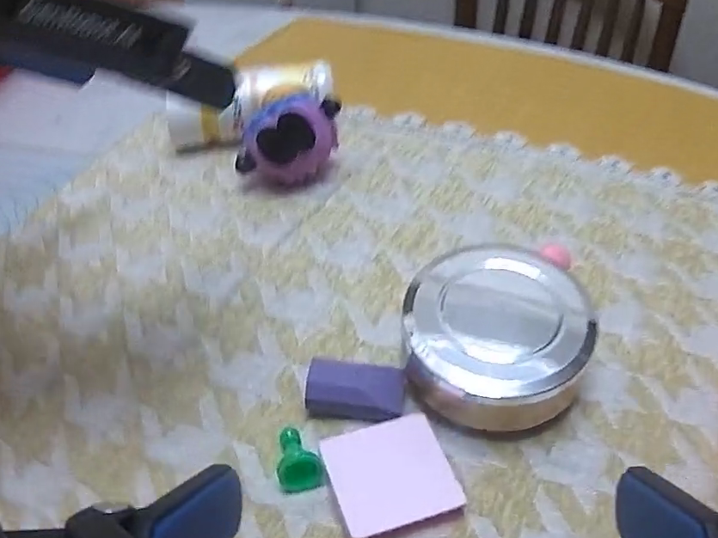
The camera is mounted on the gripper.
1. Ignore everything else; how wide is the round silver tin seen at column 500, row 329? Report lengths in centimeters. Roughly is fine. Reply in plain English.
7 centimetres wide.
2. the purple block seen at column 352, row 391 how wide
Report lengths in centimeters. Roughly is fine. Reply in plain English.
It's about 2 centimetres across.
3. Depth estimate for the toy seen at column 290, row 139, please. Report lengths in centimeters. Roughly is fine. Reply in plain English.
Estimated at 33 centimetres.
